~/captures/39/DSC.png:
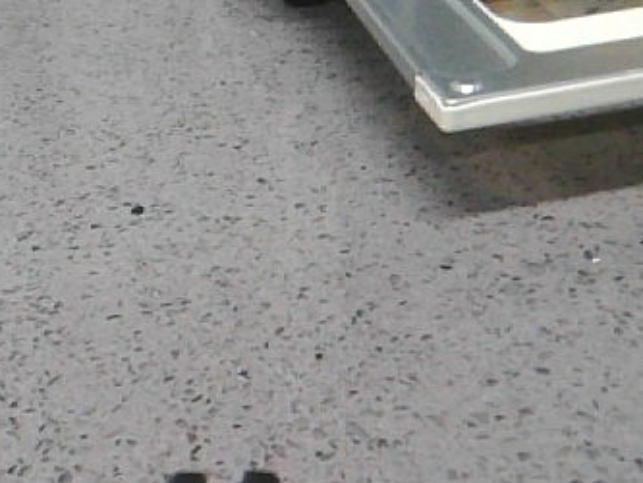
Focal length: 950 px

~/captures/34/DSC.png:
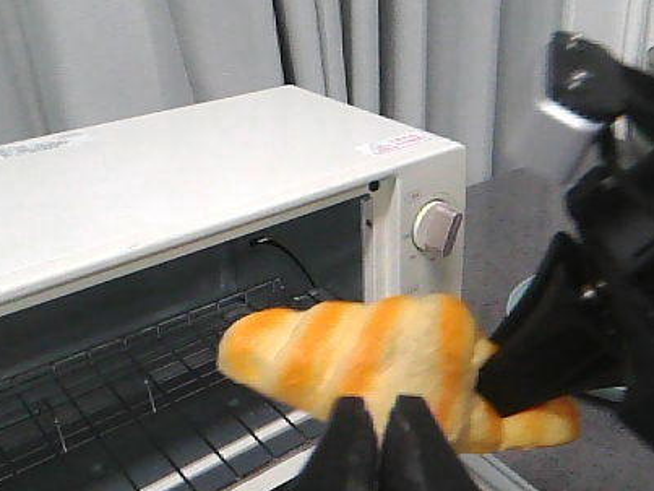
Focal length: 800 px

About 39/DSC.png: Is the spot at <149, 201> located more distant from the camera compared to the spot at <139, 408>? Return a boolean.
true

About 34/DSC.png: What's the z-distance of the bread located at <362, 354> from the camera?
30.8 centimetres.

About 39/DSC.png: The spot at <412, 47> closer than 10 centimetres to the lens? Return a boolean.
false

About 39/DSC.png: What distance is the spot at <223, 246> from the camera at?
Roughly 24.3 centimetres.

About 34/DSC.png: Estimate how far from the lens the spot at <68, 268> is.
Depth: 37.9 centimetres.

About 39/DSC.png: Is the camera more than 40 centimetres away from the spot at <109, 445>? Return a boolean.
false

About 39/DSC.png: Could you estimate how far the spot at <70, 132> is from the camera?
It's 30.1 centimetres away.

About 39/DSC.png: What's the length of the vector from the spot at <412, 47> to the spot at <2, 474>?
That's roughly 14.8 centimetres.

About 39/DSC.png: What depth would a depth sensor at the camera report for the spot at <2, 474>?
Approximately 17.9 centimetres.

